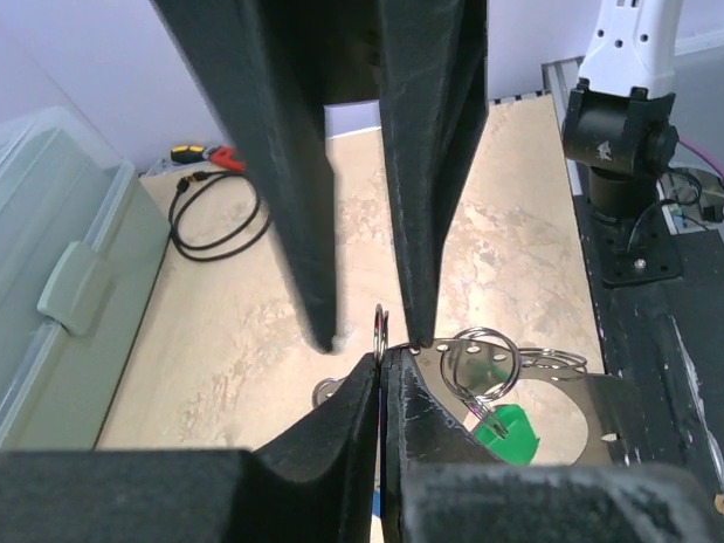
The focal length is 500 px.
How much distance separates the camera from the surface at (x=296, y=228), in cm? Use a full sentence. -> Looking through the camera, the surface at (x=296, y=228) is about 11.3 centimeters away.
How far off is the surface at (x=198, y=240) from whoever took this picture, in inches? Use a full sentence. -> The surface at (x=198, y=240) sits 28.4 inches from the camera.
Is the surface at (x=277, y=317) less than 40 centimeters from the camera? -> nope
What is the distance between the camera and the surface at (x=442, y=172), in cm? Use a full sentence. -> The estimated depth of the surface at (x=442, y=172) from the camera is 13.4 centimeters.
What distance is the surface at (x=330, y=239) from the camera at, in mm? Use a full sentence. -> The distance from the camera to the surface at (x=330, y=239) is 131 millimeters.
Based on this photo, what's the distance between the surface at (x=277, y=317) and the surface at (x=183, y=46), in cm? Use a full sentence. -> From the surface at (x=277, y=317) to the surface at (x=183, y=46) it is 49.0 centimeters.
